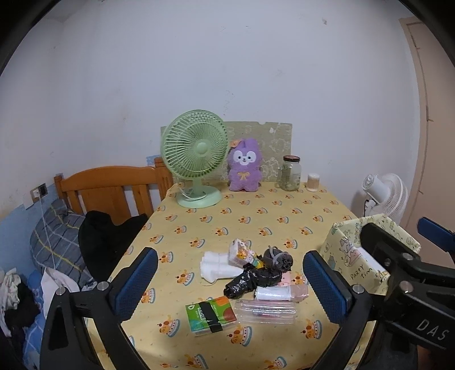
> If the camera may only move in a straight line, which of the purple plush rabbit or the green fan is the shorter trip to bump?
the green fan
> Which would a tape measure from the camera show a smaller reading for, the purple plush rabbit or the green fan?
the green fan
